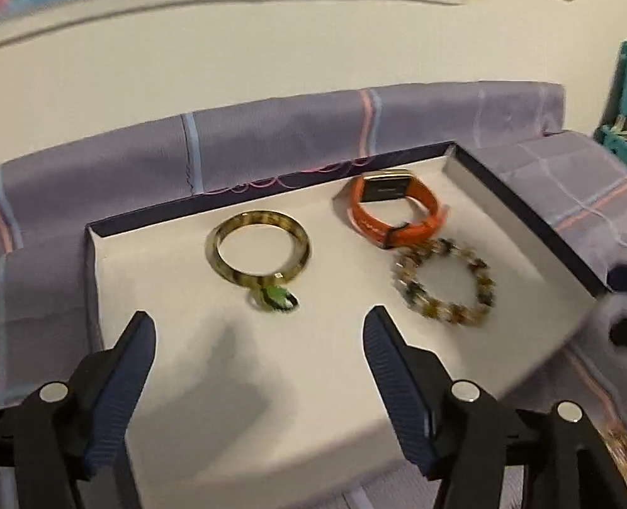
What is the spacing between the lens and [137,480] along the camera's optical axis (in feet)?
0.468

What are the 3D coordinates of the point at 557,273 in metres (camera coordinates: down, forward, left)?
(0.018, 0.249, -0.185)

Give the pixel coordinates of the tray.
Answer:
(104, 281)

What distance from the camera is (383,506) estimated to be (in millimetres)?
151

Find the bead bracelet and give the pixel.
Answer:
(445,284)

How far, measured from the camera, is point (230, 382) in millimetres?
186

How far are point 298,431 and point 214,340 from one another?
0.068 m

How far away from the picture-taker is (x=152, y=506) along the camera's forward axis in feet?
0.444

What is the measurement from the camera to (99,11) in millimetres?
198

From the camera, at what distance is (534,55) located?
443 millimetres

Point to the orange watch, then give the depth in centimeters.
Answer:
(398, 207), 29.2 centimeters

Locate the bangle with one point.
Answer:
(258,248)

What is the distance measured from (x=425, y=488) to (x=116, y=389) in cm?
15.2

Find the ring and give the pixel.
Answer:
(274, 301)

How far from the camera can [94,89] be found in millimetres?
237

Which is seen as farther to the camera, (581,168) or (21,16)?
(581,168)

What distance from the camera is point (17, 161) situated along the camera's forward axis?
229mm

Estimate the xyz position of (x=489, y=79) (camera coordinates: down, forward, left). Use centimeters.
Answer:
(-21.8, 42.9, -23.8)

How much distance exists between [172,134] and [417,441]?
0.909 ft

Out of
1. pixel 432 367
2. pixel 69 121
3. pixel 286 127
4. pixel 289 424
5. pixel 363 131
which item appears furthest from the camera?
pixel 363 131

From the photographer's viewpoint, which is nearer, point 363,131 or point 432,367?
point 432,367

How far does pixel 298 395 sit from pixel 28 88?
0.279 meters
